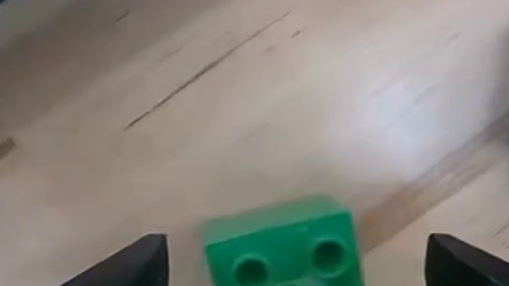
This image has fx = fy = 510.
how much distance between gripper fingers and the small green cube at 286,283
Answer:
The distance from the fingertips to the small green cube at 286,283 is 0.8 centimetres.
